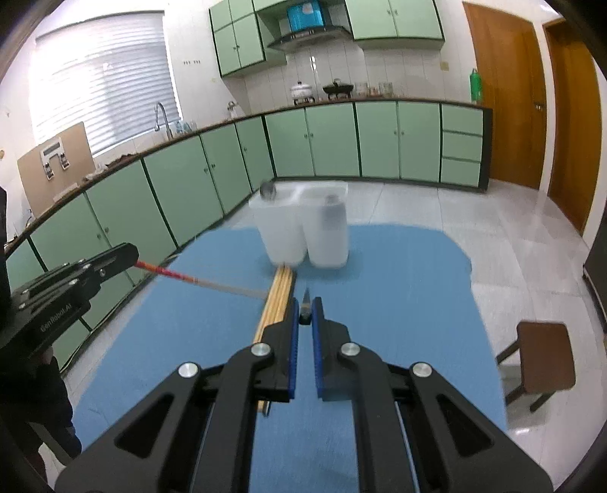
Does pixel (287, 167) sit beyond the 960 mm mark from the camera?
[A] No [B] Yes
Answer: B
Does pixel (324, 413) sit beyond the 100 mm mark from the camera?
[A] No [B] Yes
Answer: B
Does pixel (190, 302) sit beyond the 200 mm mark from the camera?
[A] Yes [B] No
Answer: A
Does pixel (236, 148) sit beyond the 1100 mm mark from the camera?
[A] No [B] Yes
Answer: B
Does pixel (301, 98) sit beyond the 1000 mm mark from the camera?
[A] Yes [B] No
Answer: A
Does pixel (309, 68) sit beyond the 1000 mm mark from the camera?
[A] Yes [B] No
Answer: A
